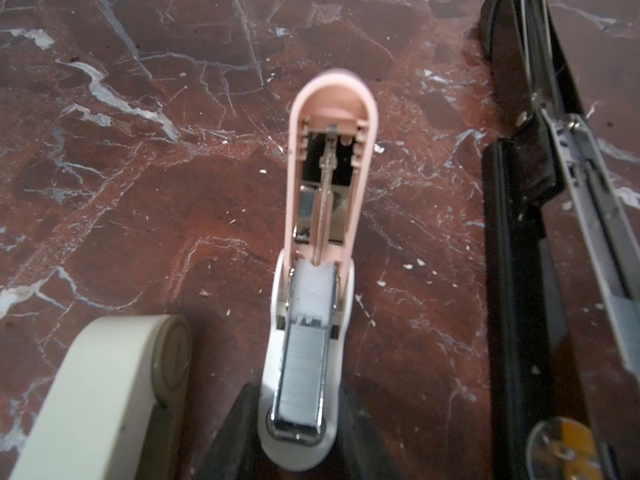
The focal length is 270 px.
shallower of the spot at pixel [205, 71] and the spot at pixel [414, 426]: spot at pixel [414, 426]
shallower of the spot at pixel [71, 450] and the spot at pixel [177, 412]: spot at pixel [71, 450]
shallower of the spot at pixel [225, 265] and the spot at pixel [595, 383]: spot at pixel [595, 383]
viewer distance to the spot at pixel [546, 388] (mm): 97
